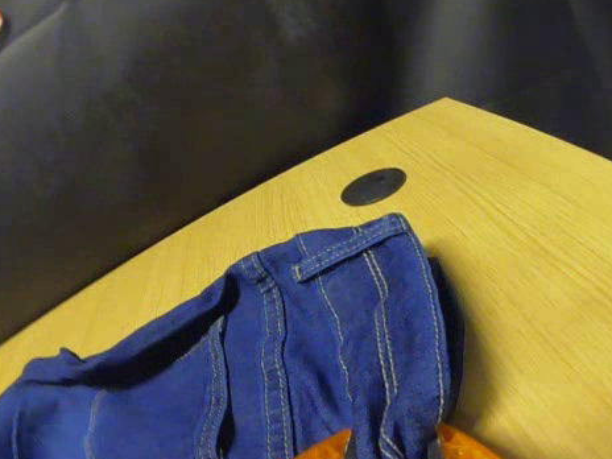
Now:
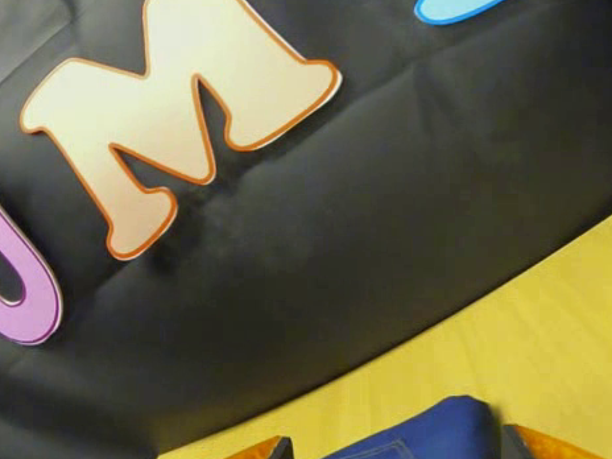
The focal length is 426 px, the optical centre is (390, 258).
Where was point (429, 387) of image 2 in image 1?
[50, 347]
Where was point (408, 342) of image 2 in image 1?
[64, 297]
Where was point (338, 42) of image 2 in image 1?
out of view
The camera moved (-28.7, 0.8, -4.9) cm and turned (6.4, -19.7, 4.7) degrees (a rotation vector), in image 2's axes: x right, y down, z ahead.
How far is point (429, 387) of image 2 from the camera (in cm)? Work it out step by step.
In image 1: (50, 347)
Lens distortion: too large to triangulate
Depth by eye: about 50.9 cm
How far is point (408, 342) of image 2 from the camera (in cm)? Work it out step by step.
In image 1: (64, 297)
Lens distortion: too large to triangulate
Depth by eye: about 61.7 cm
